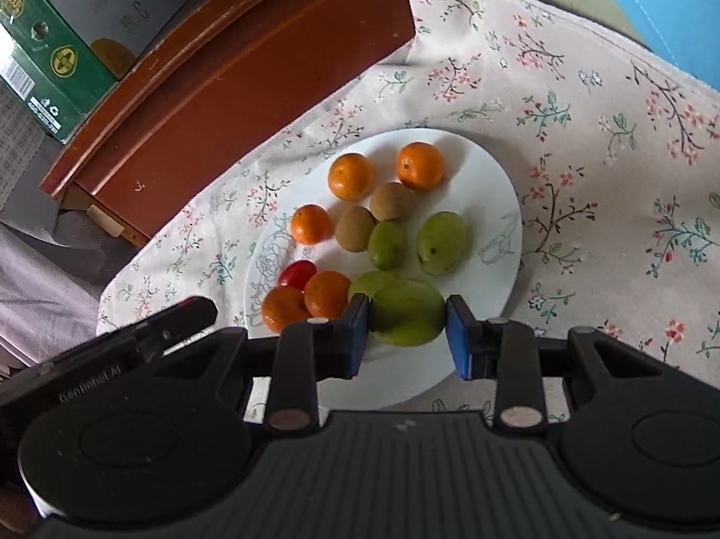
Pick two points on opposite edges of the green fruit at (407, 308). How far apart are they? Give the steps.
Real size ≈ 2.4 cm
Opposite edges: (407, 279), (407, 346)
Size in the image = 346 − 279 = 67 px
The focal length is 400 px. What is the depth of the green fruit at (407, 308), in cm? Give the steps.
Depth = focal length × real size / size in the image = 400 × 2.4 / 67 = 14.3 cm
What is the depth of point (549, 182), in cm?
23.6
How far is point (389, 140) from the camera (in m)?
0.301
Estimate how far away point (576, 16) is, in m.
0.170
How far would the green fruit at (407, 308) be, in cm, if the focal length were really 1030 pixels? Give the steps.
Depth = focal length × real size / size in the image = 1030 × 2.4 / 67 = 36.9 cm
